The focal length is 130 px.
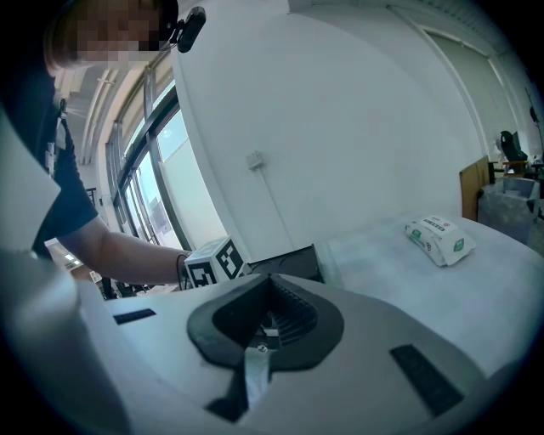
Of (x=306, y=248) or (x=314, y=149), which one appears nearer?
(x=306, y=248)

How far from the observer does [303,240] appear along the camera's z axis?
733 millimetres

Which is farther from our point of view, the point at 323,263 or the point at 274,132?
the point at 274,132

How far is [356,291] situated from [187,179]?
1.64 m

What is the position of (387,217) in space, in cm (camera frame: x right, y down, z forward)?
(65.1, 1.5, 58.3)

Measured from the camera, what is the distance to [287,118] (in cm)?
60.6

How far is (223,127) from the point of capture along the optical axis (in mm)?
697

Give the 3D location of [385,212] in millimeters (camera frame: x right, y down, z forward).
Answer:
(635, -9, 582)

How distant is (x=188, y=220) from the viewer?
4.548ft

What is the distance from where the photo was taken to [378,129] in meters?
0.50

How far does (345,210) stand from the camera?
2.093 feet

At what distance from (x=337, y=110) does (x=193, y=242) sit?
1852 millimetres

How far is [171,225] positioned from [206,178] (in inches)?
47.54

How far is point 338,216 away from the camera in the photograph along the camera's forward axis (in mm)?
654

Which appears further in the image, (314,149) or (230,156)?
(230,156)

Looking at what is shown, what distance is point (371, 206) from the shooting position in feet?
1.96

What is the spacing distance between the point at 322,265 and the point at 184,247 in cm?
167.9

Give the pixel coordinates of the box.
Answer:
(284, 254)
